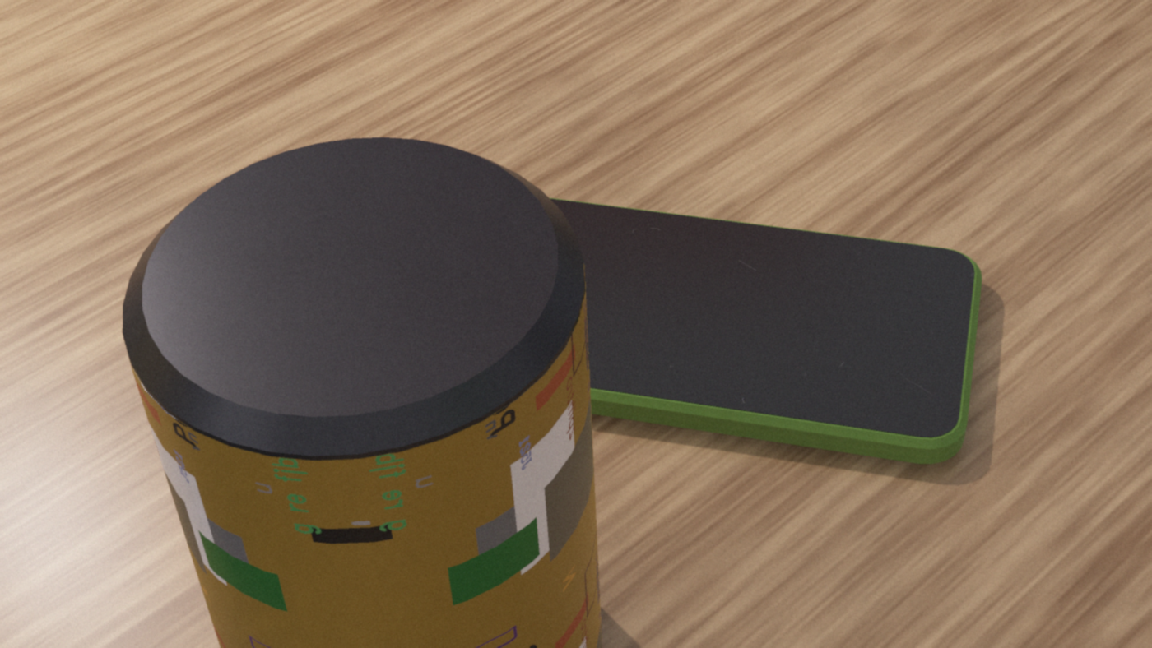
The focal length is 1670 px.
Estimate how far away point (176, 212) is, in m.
0.449
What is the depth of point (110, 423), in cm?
39.4
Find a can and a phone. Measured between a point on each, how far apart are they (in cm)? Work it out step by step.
Can: at (375, 401), depth ~ 24.4 cm
Phone: at (778, 331), depth ~ 39.6 cm
Gap in the image plane ~ 7.8 cm
Depth gap = 39.6 - 24.4 = 15.2 cm
Total distance = sqrt(gap in the image plane**2 + depth gap**2) = sqrt(7.8**2 + 15.2**2) = 17.1 cm
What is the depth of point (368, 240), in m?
0.270
